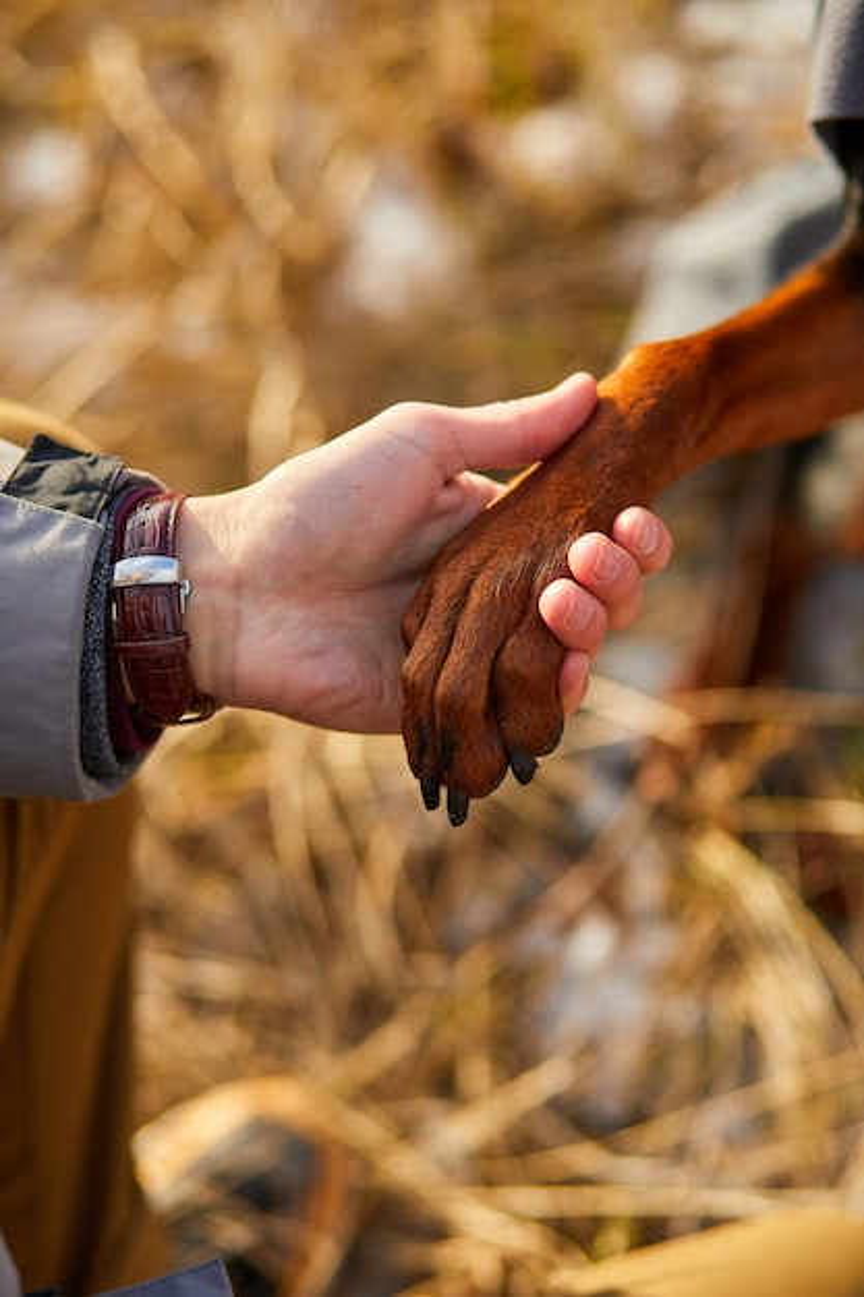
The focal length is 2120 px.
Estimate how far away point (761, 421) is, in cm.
68.0
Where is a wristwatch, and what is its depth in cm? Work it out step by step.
Location: (154, 618)
Edge pixels: (144, 500), (164, 726)
Span in pixels = √((164 − 144)² + (726 − 500)²) = 227 px
Real span ≈ 6.5 cm
Depth = focal length × real span ÷ span in pixels = 2120 × 6.5 ÷ 227 = 60.7 cm
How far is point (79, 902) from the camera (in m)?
0.651
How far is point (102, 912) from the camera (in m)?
0.659
